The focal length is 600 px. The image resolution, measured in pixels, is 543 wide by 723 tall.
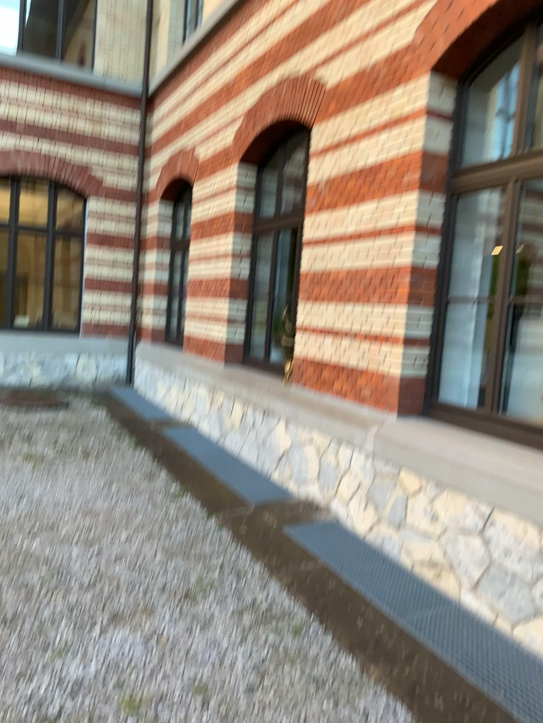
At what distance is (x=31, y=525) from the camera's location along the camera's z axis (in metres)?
3.94

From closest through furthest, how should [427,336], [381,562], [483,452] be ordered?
1. [483,452]
2. [381,562]
3. [427,336]

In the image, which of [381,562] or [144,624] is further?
[381,562]

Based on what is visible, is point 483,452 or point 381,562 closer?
point 483,452

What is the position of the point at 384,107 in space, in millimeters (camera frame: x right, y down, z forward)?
(859, -1855, 4500)

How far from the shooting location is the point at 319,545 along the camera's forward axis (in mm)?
3893

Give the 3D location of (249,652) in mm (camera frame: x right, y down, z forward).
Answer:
(-99, 1376, 2752)

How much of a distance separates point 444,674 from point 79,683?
5.13ft

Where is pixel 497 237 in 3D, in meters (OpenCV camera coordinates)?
(1.44, -0.74, 3.79)

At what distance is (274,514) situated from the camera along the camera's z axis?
4.39 meters

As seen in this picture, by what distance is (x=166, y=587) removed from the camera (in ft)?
10.7

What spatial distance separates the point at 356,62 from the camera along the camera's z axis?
477 centimetres

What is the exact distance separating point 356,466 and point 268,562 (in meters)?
1.13

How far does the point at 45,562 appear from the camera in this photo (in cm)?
345

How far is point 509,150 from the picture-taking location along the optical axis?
3.72 meters

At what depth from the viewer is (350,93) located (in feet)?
15.8

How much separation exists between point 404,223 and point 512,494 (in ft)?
6.64

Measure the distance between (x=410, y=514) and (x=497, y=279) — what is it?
161 cm

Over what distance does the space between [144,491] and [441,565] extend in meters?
2.30

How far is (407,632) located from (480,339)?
1.91 meters

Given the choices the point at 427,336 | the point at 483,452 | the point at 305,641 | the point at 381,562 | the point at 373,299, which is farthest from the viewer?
the point at 373,299

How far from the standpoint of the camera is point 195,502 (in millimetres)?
4551

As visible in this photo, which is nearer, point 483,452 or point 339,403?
point 483,452
